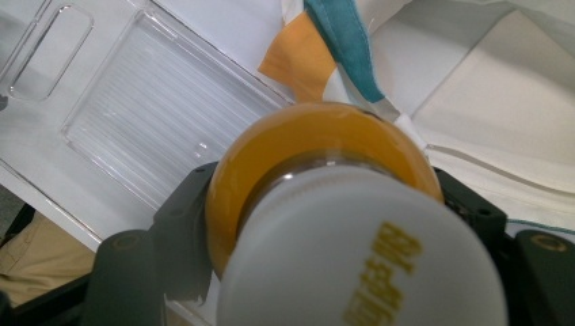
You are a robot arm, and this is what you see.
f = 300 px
**Could you estimate how far the tray located at x=137, y=114 is from the camera? Answer in a sentence.**
The depth is 0.279 m.

